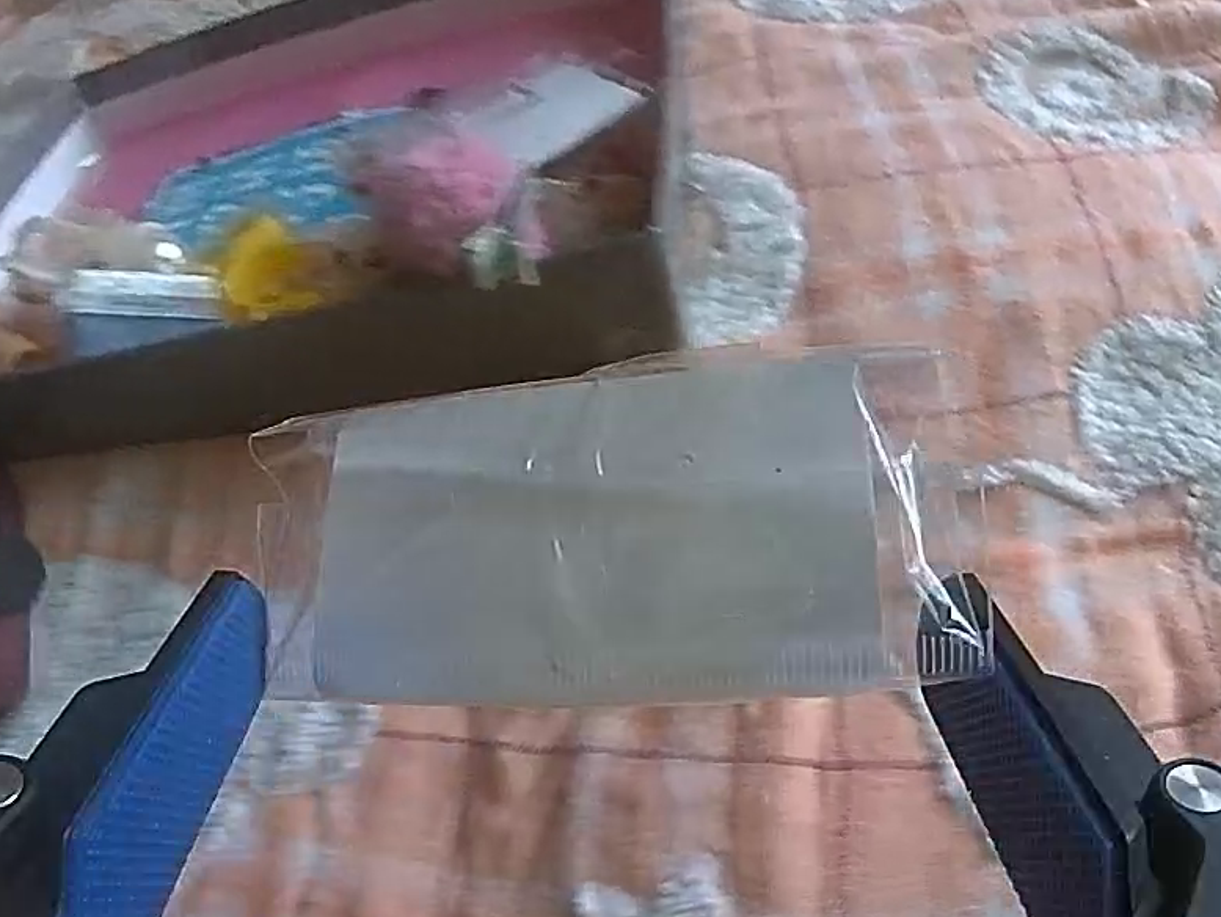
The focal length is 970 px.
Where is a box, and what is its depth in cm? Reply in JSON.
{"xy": [379, 40], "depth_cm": 40.3}
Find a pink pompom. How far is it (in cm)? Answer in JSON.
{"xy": [430, 187], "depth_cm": 21.2}
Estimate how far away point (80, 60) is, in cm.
53.9
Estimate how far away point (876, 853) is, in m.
0.144
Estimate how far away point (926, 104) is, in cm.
28.1
